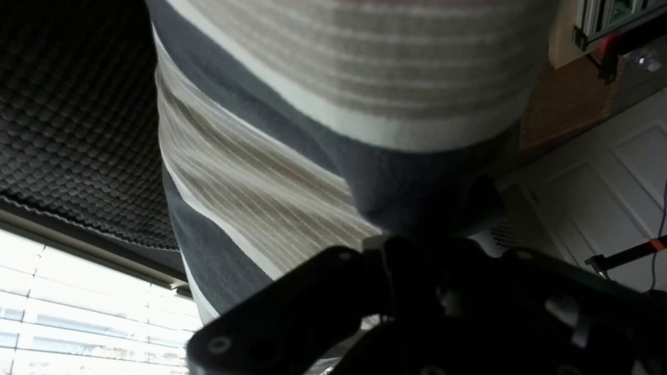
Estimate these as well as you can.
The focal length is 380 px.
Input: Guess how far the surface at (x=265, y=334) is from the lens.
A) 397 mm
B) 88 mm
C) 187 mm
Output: B) 88 mm
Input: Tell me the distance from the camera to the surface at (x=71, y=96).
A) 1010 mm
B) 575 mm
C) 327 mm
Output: C) 327 mm
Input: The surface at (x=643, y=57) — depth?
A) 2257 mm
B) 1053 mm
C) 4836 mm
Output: B) 1053 mm
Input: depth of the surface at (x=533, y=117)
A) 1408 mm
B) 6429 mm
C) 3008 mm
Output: A) 1408 mm
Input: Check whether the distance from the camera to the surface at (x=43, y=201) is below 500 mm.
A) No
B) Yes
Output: B) Yes
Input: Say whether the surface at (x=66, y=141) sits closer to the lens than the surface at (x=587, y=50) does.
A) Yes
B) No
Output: A) Yes
